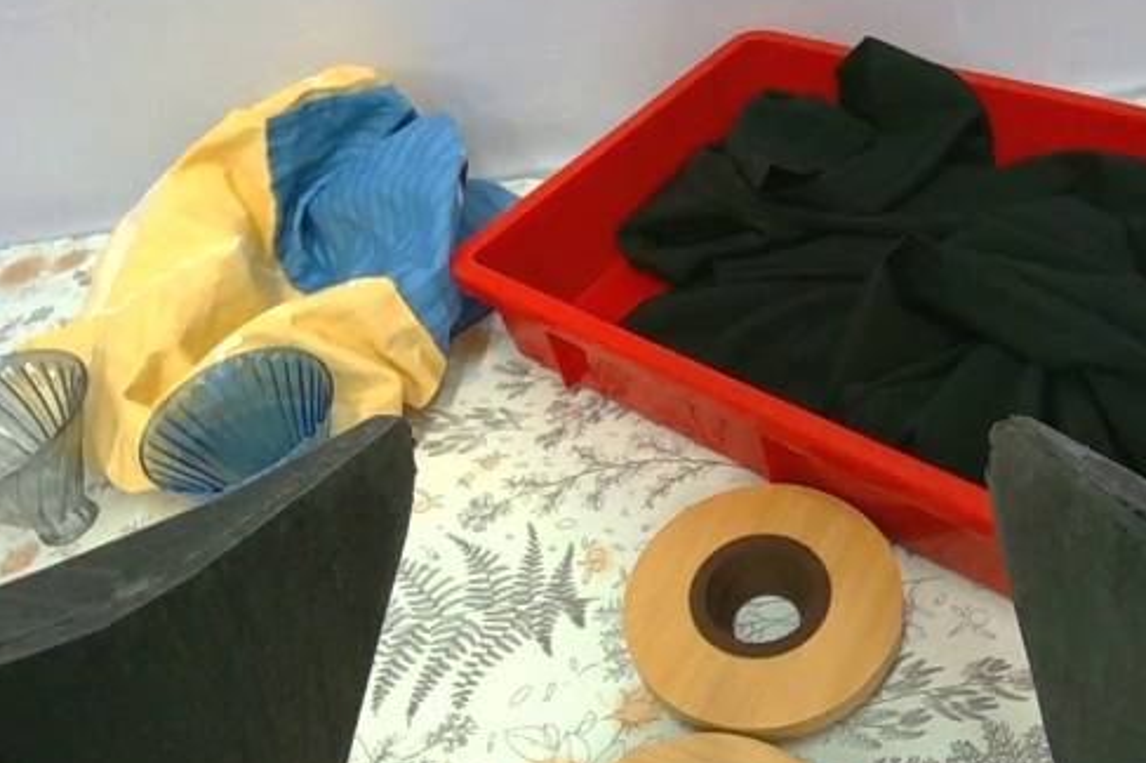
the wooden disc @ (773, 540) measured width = 11.8cm
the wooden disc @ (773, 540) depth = 45.3cm
